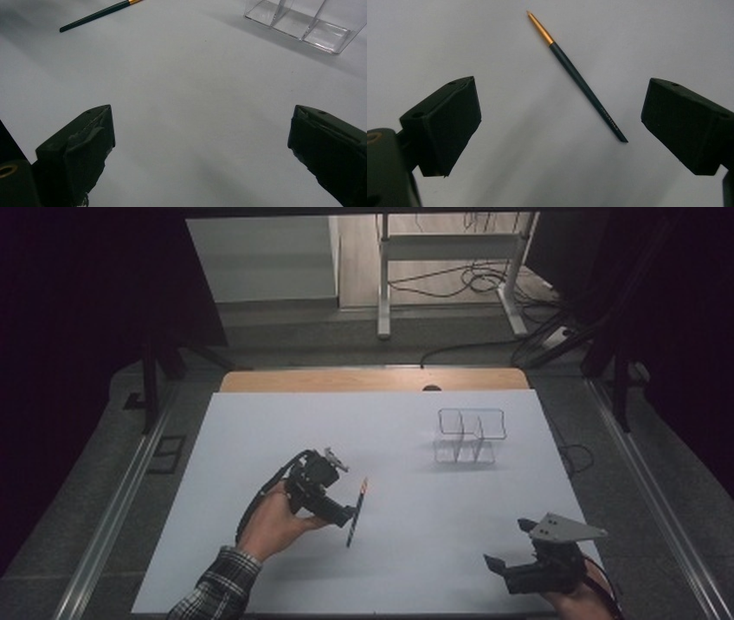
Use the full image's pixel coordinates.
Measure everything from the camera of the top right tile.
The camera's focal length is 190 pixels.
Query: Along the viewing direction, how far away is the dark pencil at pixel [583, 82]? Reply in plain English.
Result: Looks like 16.7 cm.
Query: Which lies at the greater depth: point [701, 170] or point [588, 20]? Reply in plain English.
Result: Point [588, 20] lies farther out.
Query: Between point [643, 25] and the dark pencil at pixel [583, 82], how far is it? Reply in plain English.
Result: Straight line: 8.0 cm.
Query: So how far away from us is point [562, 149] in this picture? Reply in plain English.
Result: Its depth is about 16.2 cm.
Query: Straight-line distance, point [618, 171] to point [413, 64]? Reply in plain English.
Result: About 20.5 cm, straight-line.
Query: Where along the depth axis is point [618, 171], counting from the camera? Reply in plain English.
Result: Its depth is about 16.0 cm.
